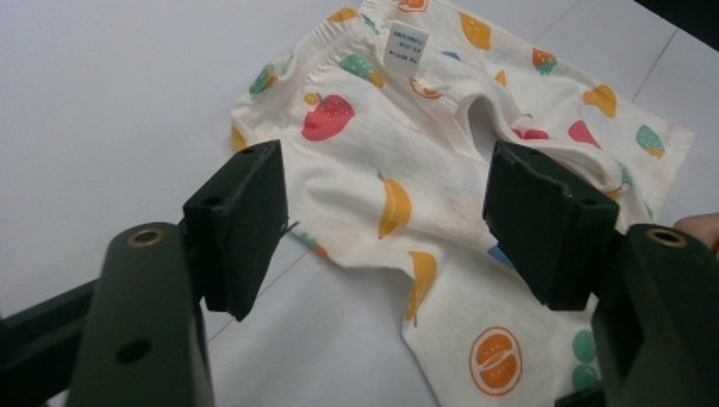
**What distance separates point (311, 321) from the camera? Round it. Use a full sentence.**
The camera is separated from point (311, 321) by 16 cm.

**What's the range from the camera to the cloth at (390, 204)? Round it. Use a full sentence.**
The camera sees the cloth at (390, 204) at a depth of 19 cm.

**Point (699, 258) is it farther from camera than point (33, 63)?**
no

